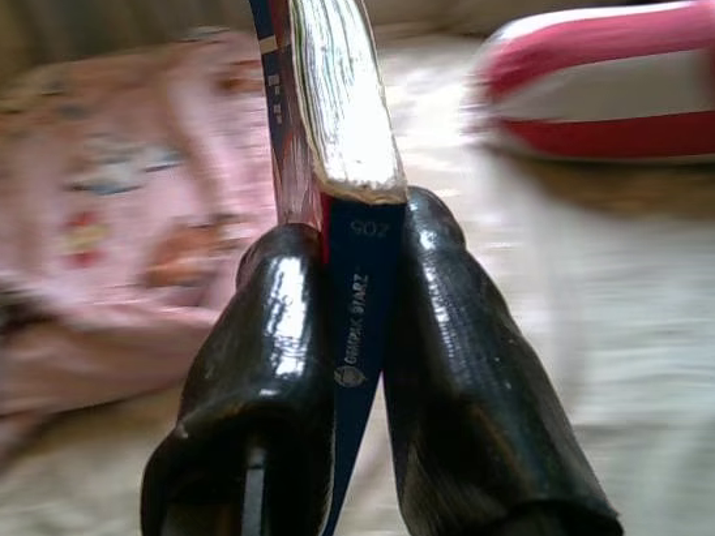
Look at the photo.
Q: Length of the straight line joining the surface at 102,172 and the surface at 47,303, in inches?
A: 15.8 inches
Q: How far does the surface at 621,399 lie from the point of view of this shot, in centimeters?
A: 50.1 centimeters
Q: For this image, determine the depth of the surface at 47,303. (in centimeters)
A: 50.4 centimeters
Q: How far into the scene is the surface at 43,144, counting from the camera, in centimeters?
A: 90.9 centimeters
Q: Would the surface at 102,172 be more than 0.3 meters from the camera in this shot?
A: yep
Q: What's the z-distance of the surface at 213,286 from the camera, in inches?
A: 23.2 inches
